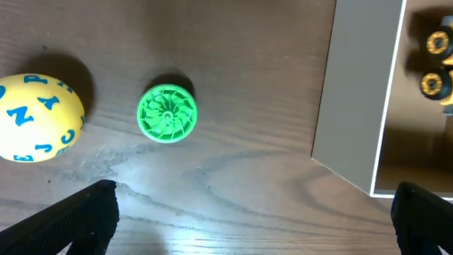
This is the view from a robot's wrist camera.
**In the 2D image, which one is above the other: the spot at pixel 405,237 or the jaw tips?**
The jaw tips

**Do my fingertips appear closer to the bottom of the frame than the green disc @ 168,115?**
Yes

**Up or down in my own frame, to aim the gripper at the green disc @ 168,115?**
Down

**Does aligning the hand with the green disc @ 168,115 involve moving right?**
No

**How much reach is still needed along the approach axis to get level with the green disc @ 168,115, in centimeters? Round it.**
15 centimeters

